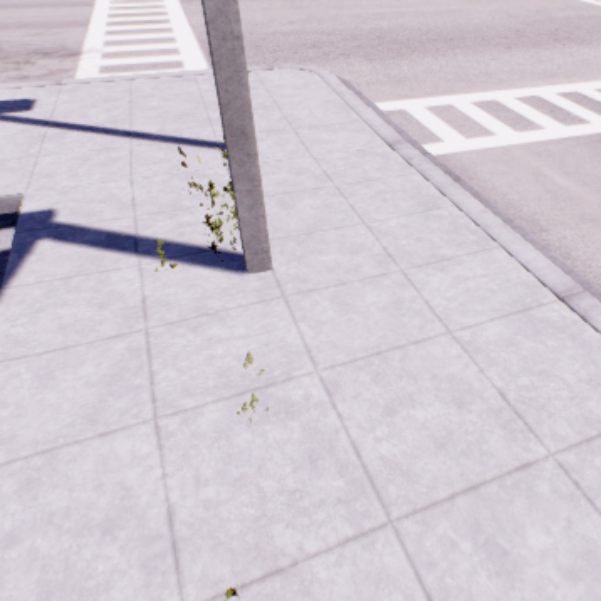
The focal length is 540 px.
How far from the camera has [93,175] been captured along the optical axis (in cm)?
790

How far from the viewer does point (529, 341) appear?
4.51 m

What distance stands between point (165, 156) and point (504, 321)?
225 inches

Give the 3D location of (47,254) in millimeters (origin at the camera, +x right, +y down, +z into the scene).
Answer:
(-2611, -510, 6278)

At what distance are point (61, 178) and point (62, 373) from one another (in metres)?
4.03

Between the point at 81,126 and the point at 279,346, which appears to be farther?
the point at 81,126

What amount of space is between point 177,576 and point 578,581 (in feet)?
7.59

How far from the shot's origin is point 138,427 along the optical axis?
4221 mm

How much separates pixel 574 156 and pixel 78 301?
7.50 meters

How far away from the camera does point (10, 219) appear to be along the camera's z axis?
8.06 metres

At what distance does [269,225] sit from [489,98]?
7062mm

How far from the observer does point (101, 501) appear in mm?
3763

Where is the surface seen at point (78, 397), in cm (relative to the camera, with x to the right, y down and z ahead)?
(-166, 73, 453)

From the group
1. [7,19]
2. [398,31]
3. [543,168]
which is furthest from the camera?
[7,19]

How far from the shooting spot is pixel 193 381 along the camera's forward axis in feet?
14.9

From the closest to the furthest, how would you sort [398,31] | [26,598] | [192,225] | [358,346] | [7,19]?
[26,598], [358,346], [192,225], [398,31], [7,19]

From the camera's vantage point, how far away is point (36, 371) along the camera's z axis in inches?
189

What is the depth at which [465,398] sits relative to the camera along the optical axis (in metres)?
4.08

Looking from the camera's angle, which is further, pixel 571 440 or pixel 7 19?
pixel 7 19

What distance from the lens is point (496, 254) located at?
5.64m

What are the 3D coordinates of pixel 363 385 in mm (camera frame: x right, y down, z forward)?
(532, 674, 4312)

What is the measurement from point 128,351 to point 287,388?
1466mm

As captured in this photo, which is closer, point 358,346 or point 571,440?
point 571,440
